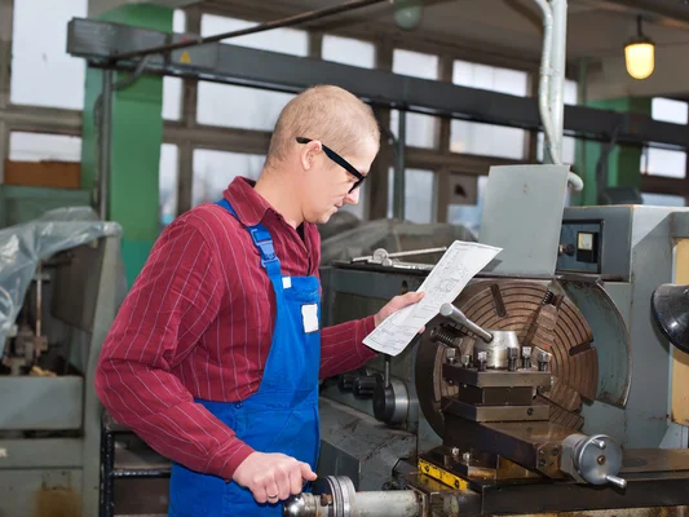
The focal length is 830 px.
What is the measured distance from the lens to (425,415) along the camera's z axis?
4.47 ft

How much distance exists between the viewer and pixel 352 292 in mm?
1928

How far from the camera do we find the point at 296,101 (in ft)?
4.03

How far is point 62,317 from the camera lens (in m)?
3.30

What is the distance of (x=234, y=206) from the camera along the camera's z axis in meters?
1.24

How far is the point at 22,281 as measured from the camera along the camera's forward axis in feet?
9.12

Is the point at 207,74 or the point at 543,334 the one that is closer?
the point at 543,334

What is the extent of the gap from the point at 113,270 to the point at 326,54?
3.44 metres

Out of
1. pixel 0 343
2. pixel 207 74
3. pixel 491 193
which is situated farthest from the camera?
pixel 207 74

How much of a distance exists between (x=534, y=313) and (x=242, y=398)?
0.50 meters

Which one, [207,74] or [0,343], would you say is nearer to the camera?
[0,343]

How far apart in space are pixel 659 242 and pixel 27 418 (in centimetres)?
200

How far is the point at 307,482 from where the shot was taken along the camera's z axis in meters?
1.40

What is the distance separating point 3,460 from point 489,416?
2.00 meters

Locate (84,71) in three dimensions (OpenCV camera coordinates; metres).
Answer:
(-1.57, -1.13, 5.01)

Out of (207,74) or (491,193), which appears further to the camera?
(207,74)

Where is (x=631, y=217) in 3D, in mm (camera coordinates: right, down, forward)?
(568, -81, 1636)

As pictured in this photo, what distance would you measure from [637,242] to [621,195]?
402 cm

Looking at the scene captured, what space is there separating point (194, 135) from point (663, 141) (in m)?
3.25

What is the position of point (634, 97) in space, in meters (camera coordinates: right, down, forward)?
(2.39, -1.33, 6.82)

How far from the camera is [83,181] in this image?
4845mm

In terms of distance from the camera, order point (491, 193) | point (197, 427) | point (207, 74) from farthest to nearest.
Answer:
point (207, 74), point (491, 193), point (197, 427)

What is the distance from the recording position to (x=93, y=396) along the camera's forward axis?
107 inches
